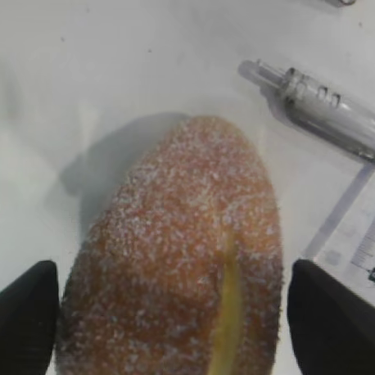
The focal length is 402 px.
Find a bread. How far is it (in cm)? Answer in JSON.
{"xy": [178, 263], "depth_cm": 9.7}
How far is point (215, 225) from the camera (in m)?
0.102
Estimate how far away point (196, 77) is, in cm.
14.6
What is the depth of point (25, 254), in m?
0.163
